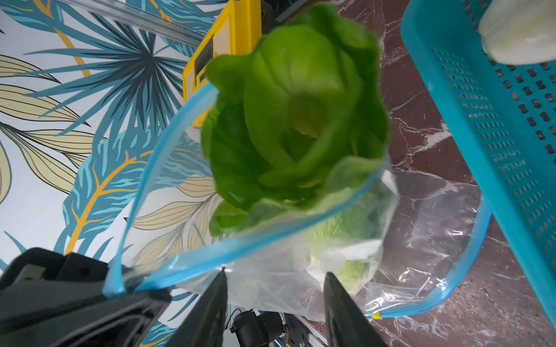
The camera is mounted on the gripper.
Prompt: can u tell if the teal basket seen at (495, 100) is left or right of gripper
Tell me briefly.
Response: Right, as far as I can tell.

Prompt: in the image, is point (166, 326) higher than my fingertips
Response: No.

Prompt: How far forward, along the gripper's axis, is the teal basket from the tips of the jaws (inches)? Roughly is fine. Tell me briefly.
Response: 7 inches in the pointing direction.

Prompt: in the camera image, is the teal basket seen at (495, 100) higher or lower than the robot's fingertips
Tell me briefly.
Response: The teal basket seen at (495, 100) is higher in the camera image.

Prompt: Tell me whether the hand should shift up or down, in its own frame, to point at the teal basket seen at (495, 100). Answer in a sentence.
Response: It's up in the gripper's frame.

